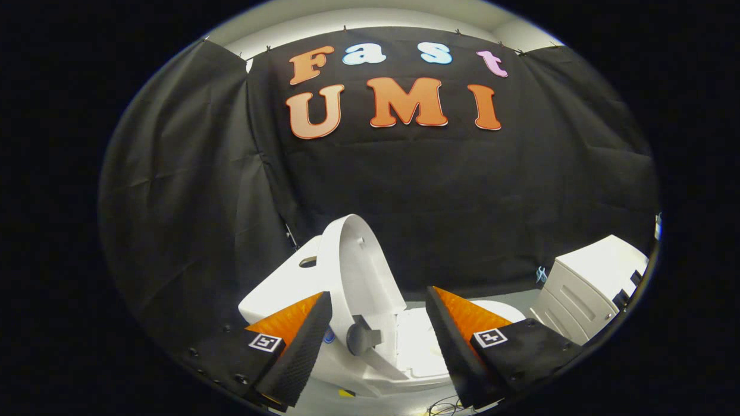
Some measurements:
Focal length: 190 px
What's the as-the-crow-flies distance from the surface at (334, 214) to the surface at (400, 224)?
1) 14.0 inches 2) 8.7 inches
1

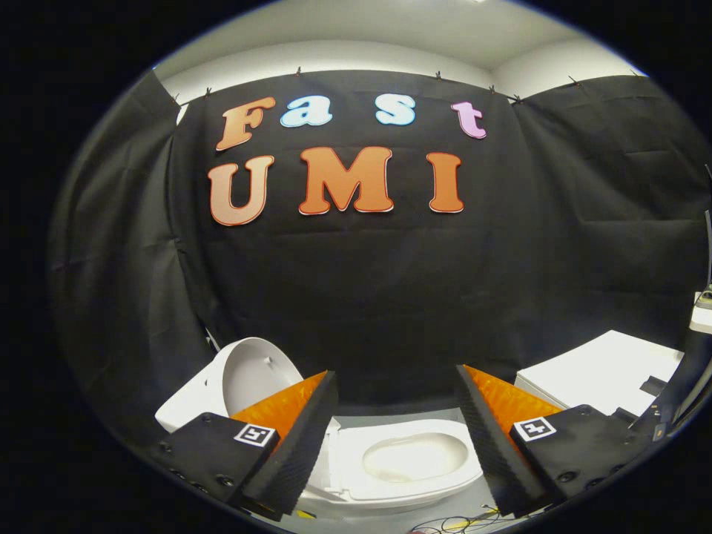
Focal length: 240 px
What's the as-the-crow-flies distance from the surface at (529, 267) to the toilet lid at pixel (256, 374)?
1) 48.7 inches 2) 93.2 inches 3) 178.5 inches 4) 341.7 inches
1

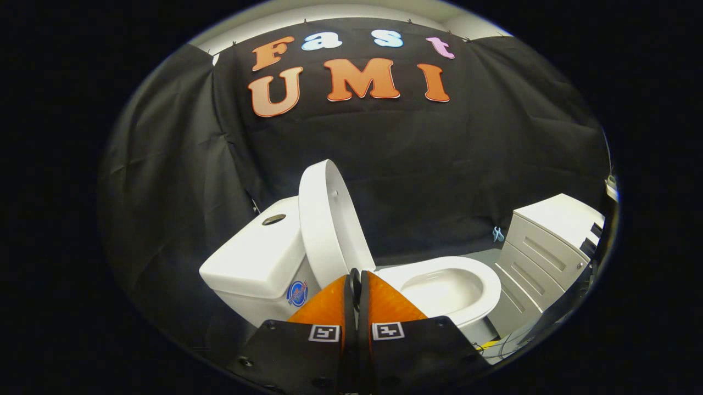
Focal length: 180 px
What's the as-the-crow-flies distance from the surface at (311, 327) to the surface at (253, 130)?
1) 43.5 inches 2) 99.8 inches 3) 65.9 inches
1

